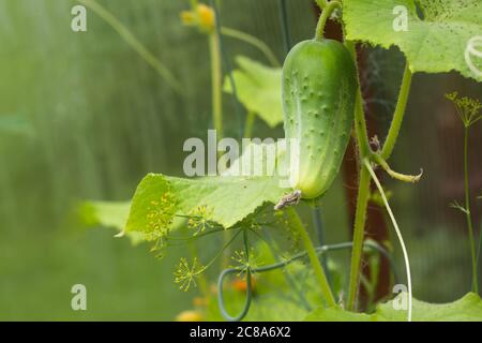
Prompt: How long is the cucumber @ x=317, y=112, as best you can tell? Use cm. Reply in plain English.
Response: It's 10.2 centimetres long.

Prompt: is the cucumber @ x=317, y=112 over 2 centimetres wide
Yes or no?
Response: Yes

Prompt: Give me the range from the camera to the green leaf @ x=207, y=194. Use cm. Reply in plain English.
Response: It's about 79.7 centimetres away.

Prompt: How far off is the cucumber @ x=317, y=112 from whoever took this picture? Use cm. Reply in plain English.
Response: Looks like 78.3 centimetres.

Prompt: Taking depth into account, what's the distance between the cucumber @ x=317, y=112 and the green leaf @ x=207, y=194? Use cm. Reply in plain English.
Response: My estimate is 9.0 centimetres.

